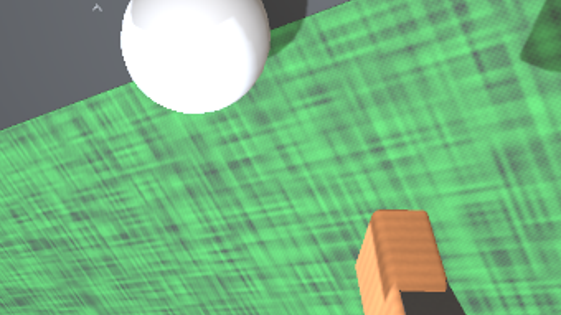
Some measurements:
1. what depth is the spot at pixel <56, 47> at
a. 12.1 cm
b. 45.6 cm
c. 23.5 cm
c. 23.5 cm
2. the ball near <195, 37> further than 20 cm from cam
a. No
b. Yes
a. No
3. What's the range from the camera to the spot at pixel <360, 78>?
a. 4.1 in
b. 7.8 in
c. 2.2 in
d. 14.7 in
b. 7.8 in
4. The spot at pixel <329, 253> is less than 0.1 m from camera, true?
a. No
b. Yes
a. No
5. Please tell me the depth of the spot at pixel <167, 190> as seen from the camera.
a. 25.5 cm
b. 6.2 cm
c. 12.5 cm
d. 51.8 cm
a. 25.5 cm
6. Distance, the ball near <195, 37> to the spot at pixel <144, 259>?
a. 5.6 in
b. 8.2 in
a. 5.6 in
